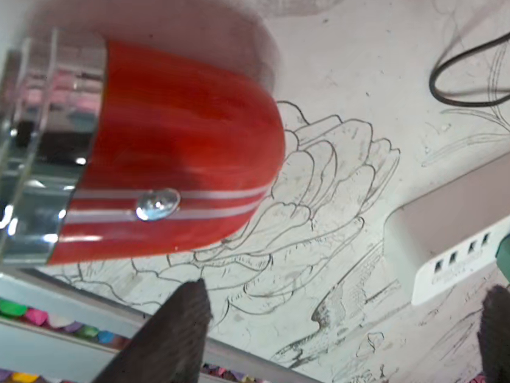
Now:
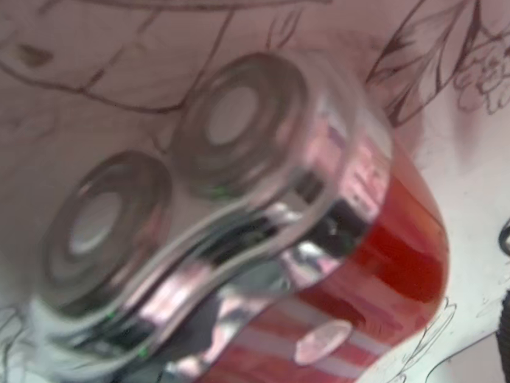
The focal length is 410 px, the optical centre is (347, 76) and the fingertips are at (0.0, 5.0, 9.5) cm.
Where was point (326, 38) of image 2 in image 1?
out of view
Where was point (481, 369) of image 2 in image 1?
[431, 220]
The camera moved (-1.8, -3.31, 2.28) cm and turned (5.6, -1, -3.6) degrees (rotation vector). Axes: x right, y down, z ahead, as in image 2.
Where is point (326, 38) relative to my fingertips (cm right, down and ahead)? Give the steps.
Match in image 1: out of view, so can't triangulate
Depth ≈ 7.7 cm
Right of the camera = (x - centre x) · depth / focal length = (326 - 347) · 7.7 / 410 = -0.4 cm
Down from the camera = (y - centre y) · depth / focal length = (38 - 76) · 7.7 / 410 = -0.7 cm
Offset = (right, down, depth) - fingertips = (-0.4, -0.7, 7.7) - (0.0, 5.0, 9.5) = (-0.4, -5.7, -1.8) cm
Would closing now pinch that exact spot? no
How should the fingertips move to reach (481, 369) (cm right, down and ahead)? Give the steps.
Match in image 1: (431, 220)
Lens distortion: small
Corrected for the turn = (431, 220) rotated by (-5.6, 1, 3.6) degrees = (431, 273)
Disparity in y = 273 - 369 = -96 px
Pixels from centre = 273 - 76 = 197 px
Depth = (focal length · move down - pixels from centre · move ahead) / disparity = (410 · (-3.31) - 197 · 2.28) / (-96) = (-1357.1 - 449.16) / (-96) = -1806.26 / (-96) = 18.8 cm
Right of the camera ≈ 6.2 cm
Down from the camera ≈ 12.6 cm
Offset = (right, down, depth) - fingertips = (6.2, 12.6, 18.8) - (0.0, 5.0, 9.5) = (6.2, 7.6, 9.3) cm
Would closing now pinch that exact spot? no
